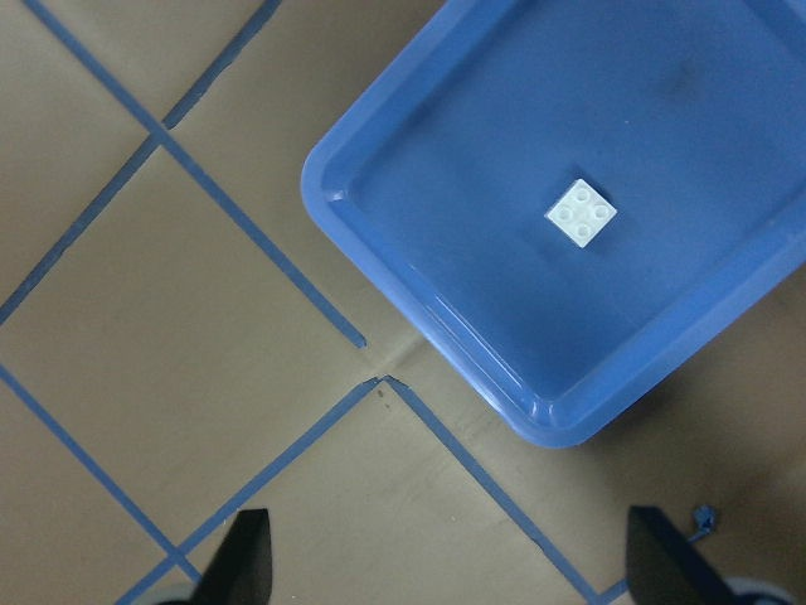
### How much approach distance remains between the fingertips and the white block, in centimetres? Tell me briefly.
22.9 cm in the pointing direction.

### Side of the white block with respect to the end effector: left or right? Tell me briefly.
Right, no doubt.

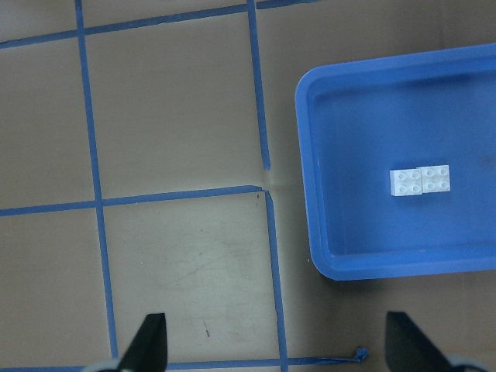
### How much approach distance remains between the fingertips and the white block @ column 405, row 180, in centimetres? Tell me briefly.
28.5 cm in the pointing direction.

### Side of the white block @ column 405, row 180 with respect to the end effector: left or right? Tell me briefly.
Right, no doubt.

